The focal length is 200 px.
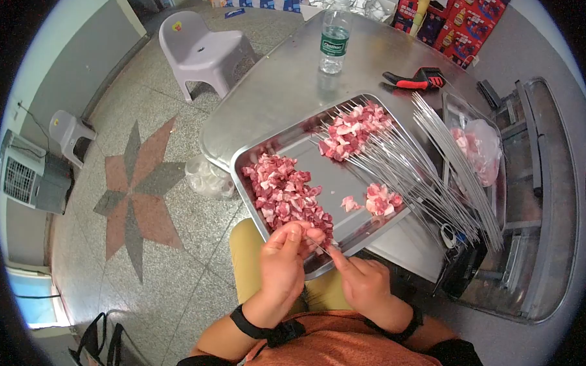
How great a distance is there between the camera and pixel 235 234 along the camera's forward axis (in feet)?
1.583

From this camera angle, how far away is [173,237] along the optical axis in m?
0.871

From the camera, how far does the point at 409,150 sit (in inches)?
13.73

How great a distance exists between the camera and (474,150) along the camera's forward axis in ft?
0.993

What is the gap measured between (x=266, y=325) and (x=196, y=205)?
83.3 cm

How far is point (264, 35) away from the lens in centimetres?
129.2

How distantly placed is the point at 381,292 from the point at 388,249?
0.491 ft

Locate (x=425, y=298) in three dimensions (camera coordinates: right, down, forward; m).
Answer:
(0.285, 0.249, 0.302)

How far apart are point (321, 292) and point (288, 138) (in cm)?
34.5

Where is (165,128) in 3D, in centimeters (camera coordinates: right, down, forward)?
(-83.0, -35.3, 106.6)

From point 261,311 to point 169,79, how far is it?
5.504 feet

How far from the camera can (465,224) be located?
0.274m

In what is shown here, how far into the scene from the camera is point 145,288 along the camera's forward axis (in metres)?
0.824

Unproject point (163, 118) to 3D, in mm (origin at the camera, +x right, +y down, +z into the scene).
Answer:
(-884, -446, 1098)

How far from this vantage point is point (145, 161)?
0.990 m

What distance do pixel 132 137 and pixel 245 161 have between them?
1.350 meters

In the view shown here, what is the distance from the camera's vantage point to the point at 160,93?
1162 millimetres

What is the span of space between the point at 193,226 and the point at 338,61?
939 mm
